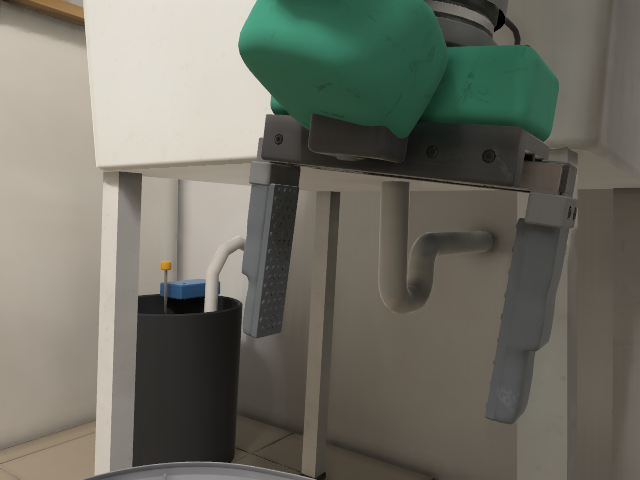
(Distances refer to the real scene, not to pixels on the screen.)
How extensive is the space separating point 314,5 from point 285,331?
1077 millimetres

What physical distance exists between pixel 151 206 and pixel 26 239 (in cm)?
30.9

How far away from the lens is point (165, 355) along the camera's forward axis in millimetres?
930

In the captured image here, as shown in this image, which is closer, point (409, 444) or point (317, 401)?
point (317, 401)

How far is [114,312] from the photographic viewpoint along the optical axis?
0.610 meters

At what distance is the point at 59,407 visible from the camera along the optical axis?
116.5cm

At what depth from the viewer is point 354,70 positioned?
0.529 feet

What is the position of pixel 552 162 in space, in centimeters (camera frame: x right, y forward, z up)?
(8.0, 18.7, 2.7)

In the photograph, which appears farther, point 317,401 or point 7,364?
point 7,364

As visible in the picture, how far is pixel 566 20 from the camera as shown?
315 mm

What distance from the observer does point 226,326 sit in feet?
3.250

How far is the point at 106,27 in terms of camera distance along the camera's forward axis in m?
0.569

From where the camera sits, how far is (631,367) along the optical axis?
67.2cm

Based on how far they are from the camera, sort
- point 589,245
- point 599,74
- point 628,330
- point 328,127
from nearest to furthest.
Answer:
1. point 328,127
2. point 599,74
3. point 628,330
4. point 589,245

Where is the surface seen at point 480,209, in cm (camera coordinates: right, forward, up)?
(27.8, 94.0, 5.3)

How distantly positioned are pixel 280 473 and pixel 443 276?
1.995 feet

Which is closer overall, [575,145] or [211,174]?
[575,145]

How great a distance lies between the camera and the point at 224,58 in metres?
0.472

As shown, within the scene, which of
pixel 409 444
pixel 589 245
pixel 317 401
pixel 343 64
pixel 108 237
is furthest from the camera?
pixel 409 444

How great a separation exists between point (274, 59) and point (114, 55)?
1.509 ft

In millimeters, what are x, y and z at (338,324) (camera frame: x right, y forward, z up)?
(38, 1119, -174)

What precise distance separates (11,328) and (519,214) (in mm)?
1057

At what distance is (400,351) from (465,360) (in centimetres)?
12.8
